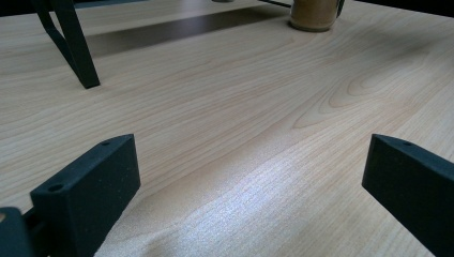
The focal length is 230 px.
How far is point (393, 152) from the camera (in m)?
0.08
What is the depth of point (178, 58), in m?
0.35
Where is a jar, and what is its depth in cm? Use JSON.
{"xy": [313, 14], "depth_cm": 43.9}
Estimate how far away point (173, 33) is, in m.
0.44
